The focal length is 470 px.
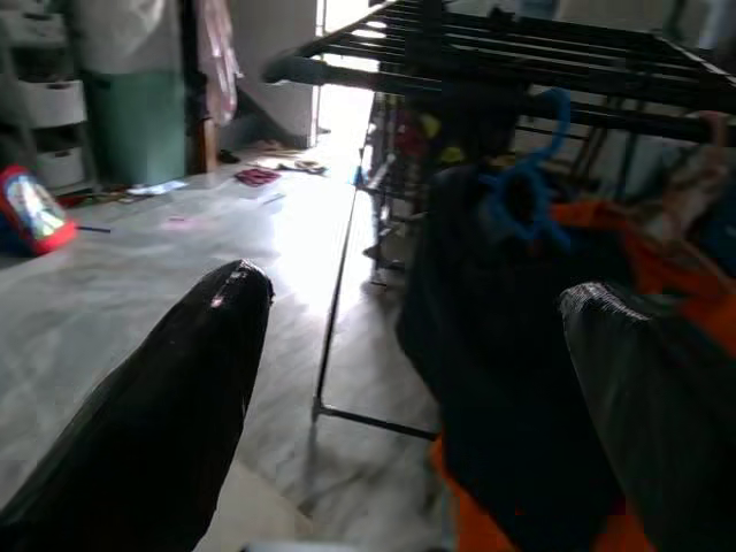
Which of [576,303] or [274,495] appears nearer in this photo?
[576,303]

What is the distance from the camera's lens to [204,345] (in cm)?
7.1

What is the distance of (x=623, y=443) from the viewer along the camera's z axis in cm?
7.9

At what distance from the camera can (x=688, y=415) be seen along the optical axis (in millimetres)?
65

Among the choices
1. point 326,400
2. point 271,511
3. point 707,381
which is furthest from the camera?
point 326,400

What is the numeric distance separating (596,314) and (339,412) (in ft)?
3.431

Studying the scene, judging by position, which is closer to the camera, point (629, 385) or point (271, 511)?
point (629, 385)

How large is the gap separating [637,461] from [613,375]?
14mm

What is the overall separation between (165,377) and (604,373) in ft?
0.241

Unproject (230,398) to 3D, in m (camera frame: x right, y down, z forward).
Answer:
(-0.023, 0.022, 0.079)

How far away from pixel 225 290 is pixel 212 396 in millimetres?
20

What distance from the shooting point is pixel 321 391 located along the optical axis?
1.055 meters

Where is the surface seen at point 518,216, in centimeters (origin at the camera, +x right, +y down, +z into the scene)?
(14.2, -5.0, 43.4)

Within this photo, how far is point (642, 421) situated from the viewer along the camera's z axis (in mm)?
74

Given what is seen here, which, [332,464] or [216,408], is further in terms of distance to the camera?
[332,464]

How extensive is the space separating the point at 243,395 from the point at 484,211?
401 mm

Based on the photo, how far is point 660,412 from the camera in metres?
0.070

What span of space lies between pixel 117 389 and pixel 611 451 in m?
0.081

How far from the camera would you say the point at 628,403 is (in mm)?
77

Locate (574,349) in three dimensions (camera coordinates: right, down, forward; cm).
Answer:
(4.3, 1.6, 9.6)

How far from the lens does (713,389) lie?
0.063 meters

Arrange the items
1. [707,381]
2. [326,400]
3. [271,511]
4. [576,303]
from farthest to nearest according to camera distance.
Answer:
[326,400]
[271,511]
[576,303]
[707,381]

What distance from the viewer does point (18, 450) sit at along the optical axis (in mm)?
943
